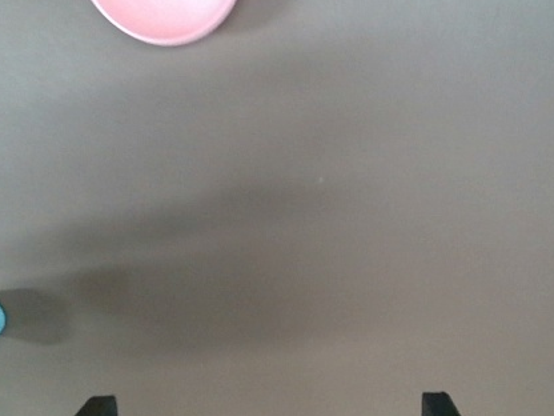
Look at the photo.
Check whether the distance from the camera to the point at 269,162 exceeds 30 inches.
nope

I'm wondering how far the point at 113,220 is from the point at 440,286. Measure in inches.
~13.8 inches

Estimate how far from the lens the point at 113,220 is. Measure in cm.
~55.9 centimetres

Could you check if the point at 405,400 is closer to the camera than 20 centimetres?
nope

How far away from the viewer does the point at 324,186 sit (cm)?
~50.2 centimetres

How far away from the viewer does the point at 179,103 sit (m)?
~0.497 metres

